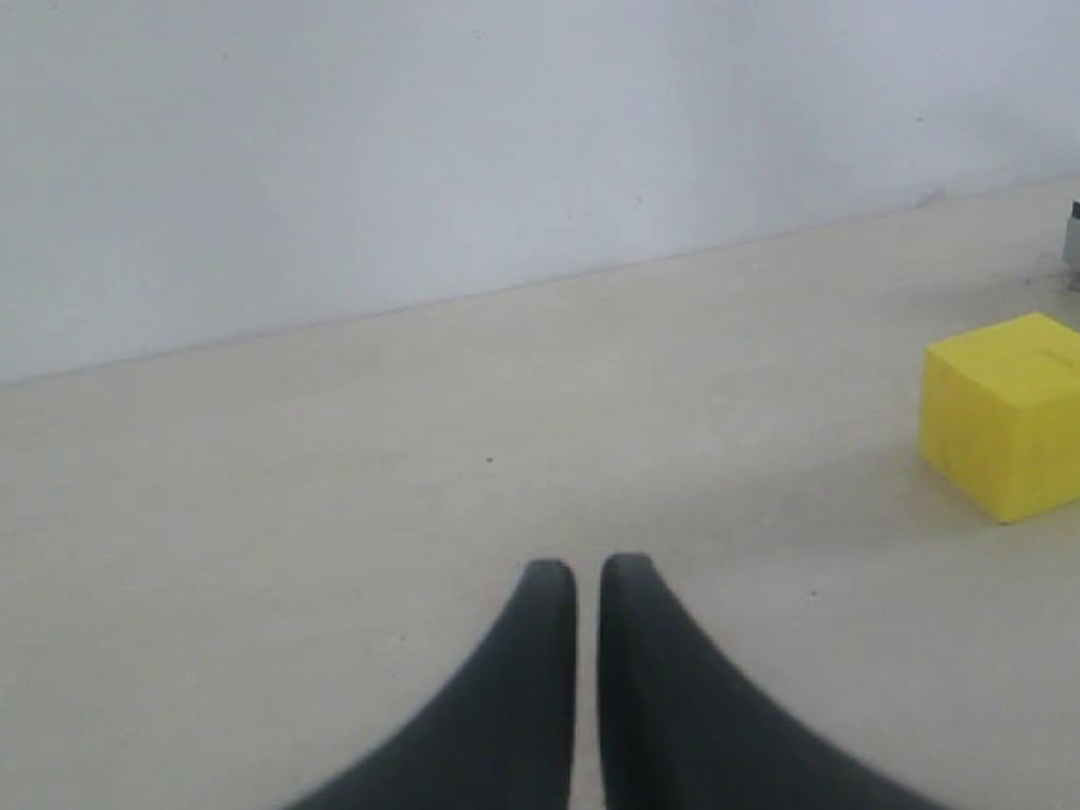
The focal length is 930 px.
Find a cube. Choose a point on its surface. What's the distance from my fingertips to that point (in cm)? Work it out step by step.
Where the fingertips would meet: at (600, 659), depth ≈ 12.0 cm
Cube: at (1029, 405), depth ≈ 37.2 cm
Ahead = object depth - fingertip depth = 37.2 - 12.0 = 25.2 cm
Right of the fingertips ≈ 17.4 cm
Down from the fingertips ≈ -3.4 cm
Total distance = sqrt(ahead^2 + right^2 + down^2) = sqrt(25.2^2 + 17.4^2 + (-3.4)^2) = 30.8 cm
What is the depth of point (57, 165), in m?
0.57
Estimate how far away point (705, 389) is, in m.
0.52
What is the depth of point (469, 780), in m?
0.07
